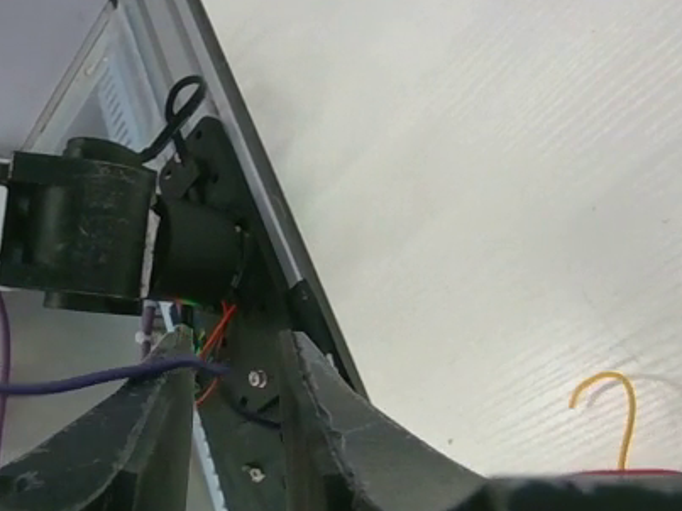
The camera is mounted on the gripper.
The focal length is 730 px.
**Report the point-to-point distance between the surface at (275, 92) and the surface at (655, 307).**
26.0 centimeters.

**how far away is the surface at (655, 307) from the camera in this shot**
28.7 centimeters.

**which one is more distant the surface at (420, 335) or the surface at (427, 498)**
The surface at (420, 335).

**Nearer to camera: the surface at (275, 92), or the surface at (510, 296)?**
The surface at (510, 296).

**Find the real distance, not the image one, between the surface at (420, 335) and the surface at (425, 156).**
8.8 centimeters.

**Please compute the straight-line distance between the surface at (439, 391) and the surface at (427, 498).**
28.2 centimeters.

**What's the z-distance of the surface at (439, 391) from the camera?**
34.7 centimeters.

**Under 50 centimeters from the camera, the surface at (425, 156)?**
Yes.

